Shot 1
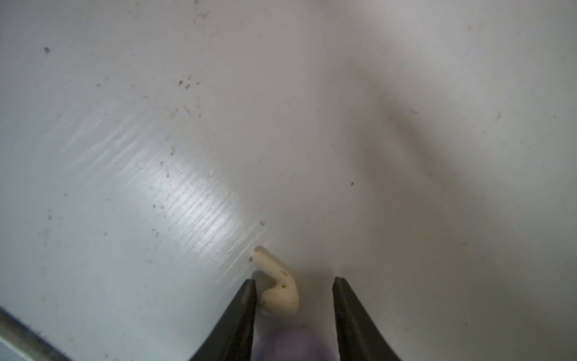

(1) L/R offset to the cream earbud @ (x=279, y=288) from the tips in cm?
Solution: left 0.7 cm
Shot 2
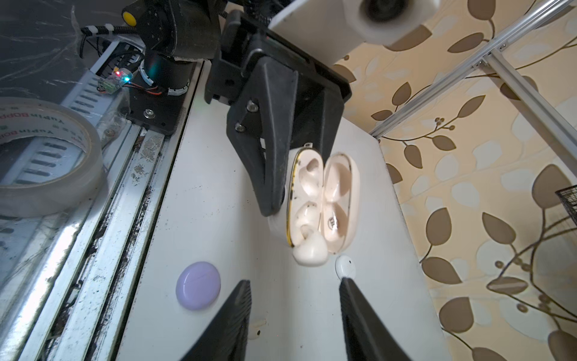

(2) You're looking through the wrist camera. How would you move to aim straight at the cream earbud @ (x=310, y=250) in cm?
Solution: right 0.8 cm, then up 1.2 cm
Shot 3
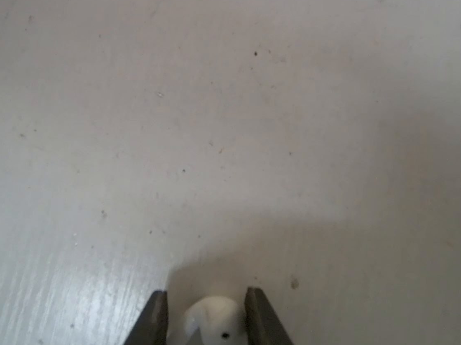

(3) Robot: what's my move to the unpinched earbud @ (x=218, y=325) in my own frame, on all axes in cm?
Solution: right 0.5 cm, then down 0.5 cm, then back 0.3 cm
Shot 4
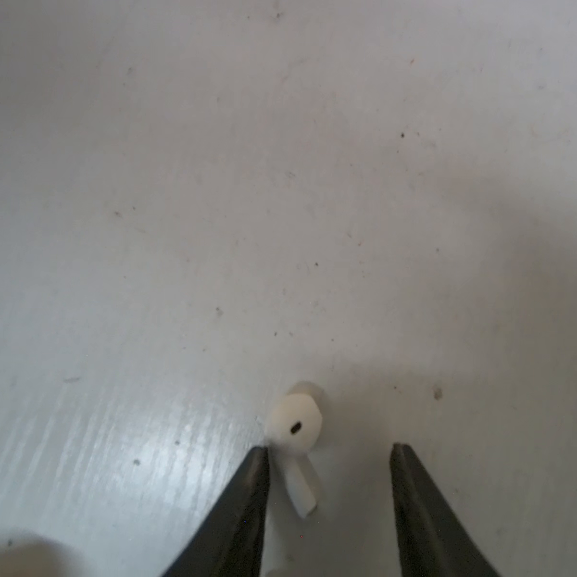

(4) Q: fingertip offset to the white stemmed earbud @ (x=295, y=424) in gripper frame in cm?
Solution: left 1.0 cm, then up 0.4 cm, then forward 1.0 cm
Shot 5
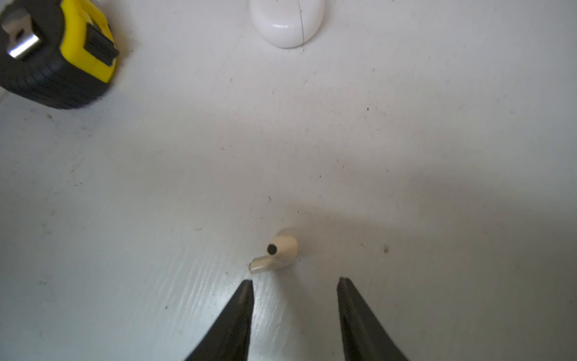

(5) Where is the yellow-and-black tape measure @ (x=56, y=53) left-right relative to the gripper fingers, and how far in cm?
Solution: left 14.5 cm
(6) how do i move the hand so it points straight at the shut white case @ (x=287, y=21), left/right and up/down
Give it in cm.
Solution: left 0.3 cm, then up 11.1 cm
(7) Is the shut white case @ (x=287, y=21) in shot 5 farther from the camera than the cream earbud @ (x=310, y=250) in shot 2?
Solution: yes
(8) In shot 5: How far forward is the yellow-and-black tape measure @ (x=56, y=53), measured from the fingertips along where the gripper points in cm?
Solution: 8.3 cm
